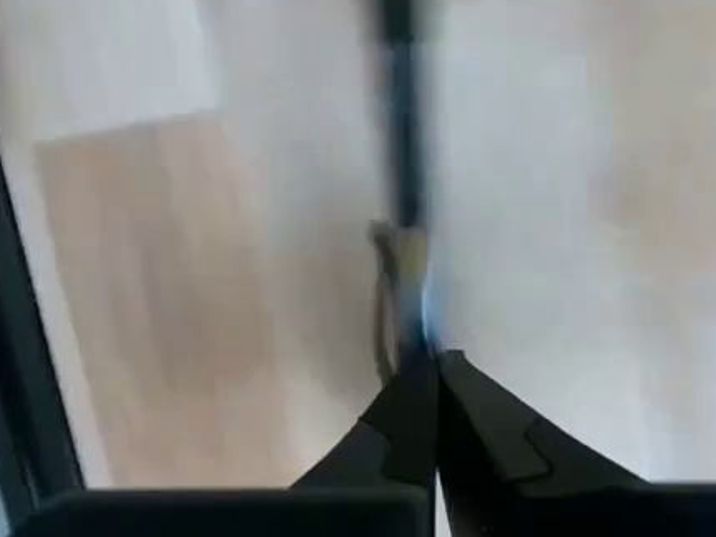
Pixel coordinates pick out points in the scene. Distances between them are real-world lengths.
Work out how far the point at column 256, row 428 is from the point at column 248, row 72. A rough figure will do.
about 8 cm
depth from camera for the point at column 53, row 65
A rough figure will do.
about 13 cm
Estimate how far the point at column 45, row 310 lies from the point at column 499, row 72 in the physical scene. A rough figure will do.
about 12 cm
How far is the point at column 53, row 65 to the point at column 248, row 419? A rough figure will do.
about 9 cm
Quick sanity check: the point at column 248, row 419 more than 20 cm out from the camera? (Y/N)
N
